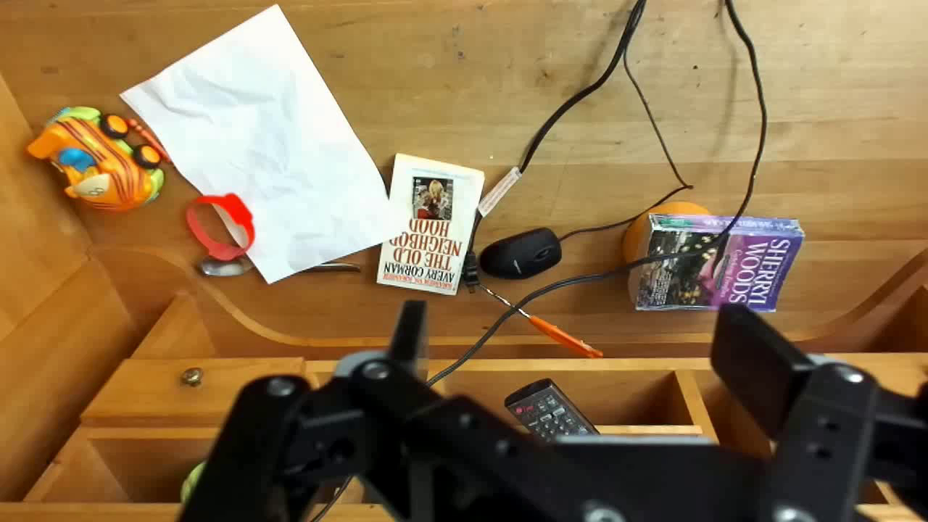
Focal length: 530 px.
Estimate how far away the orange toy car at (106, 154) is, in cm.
57.8
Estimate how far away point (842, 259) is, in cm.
68.3
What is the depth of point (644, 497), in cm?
8.3
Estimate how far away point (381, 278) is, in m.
0.70
